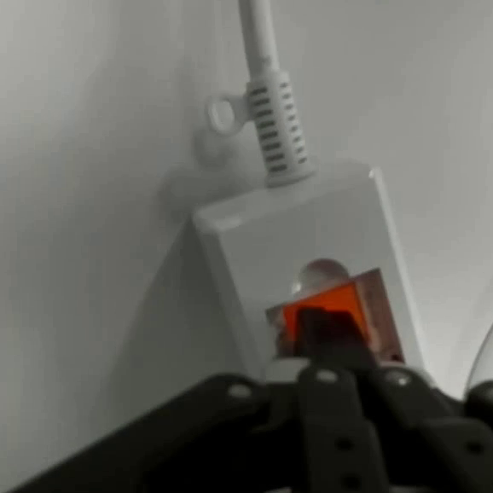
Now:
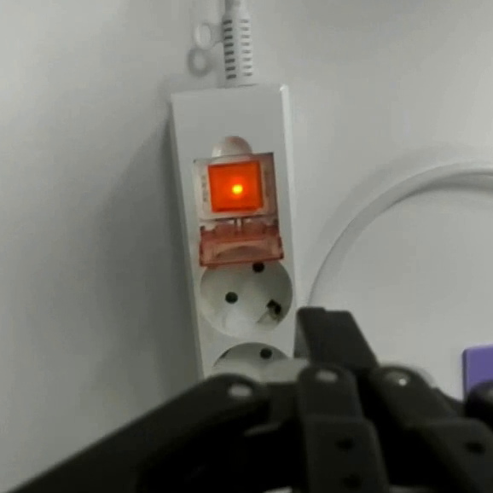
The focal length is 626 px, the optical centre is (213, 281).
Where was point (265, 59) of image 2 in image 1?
[314, 131]
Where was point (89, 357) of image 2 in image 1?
out of view
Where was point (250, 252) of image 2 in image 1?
hidden
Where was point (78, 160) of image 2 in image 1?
[72, 327]
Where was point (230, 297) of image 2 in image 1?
hidden
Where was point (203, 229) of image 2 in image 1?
hidden
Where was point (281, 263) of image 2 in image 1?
hidden
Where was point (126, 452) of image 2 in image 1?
on the gripper
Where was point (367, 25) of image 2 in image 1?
[441, 60]
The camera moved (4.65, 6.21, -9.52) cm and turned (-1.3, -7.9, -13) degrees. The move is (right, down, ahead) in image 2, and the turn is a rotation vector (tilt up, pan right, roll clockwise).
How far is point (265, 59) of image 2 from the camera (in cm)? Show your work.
Same point in image 1: (314, 131)
Lens distortion: small
Without the rotation = (314, 131) rotated by (1.3, 7.9, 13) degrees = (440, 148)
Disparity in x = 440 - 265 = 175 px
Pixels from centre = 440 - 213 = 227 px
Depth = (focal length × move right - pixels from centre × move ahead) / disparity = (626 × 4.65 - 227 × (-9.52)) / 175 = (2910.9 - (-2161.04)) / 175 = 5071.94 / 175 = 29.0 cm
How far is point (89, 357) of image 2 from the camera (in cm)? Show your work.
Same point in image 1: out of view, so can't triangulate
Depth by eye ≈ 33.4 cm
